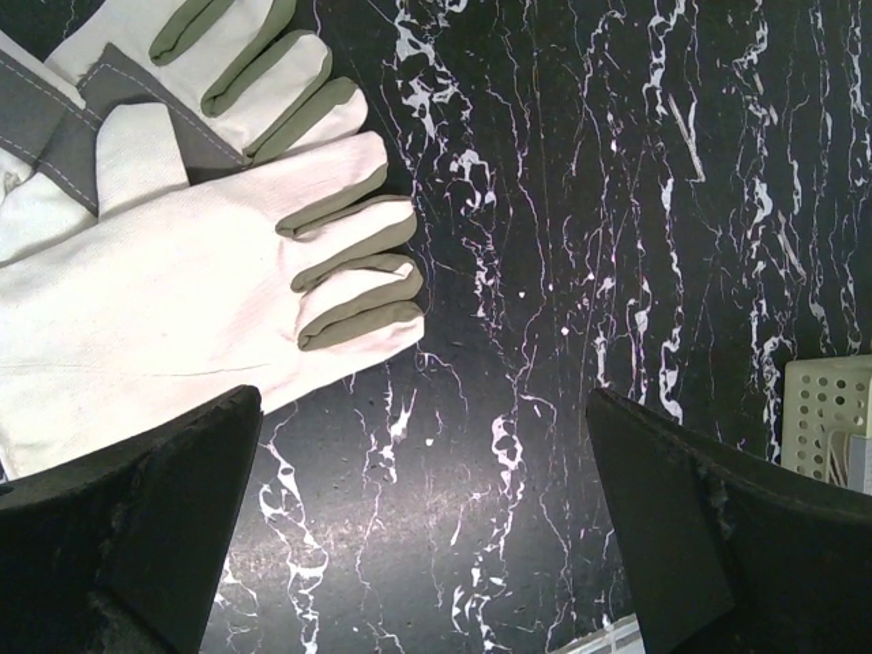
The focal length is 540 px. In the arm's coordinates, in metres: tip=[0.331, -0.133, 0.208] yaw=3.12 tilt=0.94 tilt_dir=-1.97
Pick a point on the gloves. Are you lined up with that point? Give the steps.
Gloves: pixel (177, 271)
Spot straight below the gripper: (286, 356)
Offset right in the image ≈ -0.059 m
Offset up in the image ≈ 0.047 m
Image right, in the arm's axes = (cos(yaw), sin(yaw)) = (cos(3.12), sin(3.12)) = (-1.000, 0.022)
Image up, in the arm's axes = (-sin(yaw), cos(yaw)) = (-0.022, -1.000)
Move = offset right × image right + offset up × image up = -0.059 × (-1.000, 0.022) + 0.047 × (-0.022, -1.000) = (0.058, -0.048) m
New position = tip + move = (0.331, -0.133) + (0.058, -0.048) = (0.389, -0.181) m
Distance to move = √(0.058² + (-0.048)²) = 0.075 m
Lined up (within 0.02 m)? 0.075 ≥ 0.02, so no
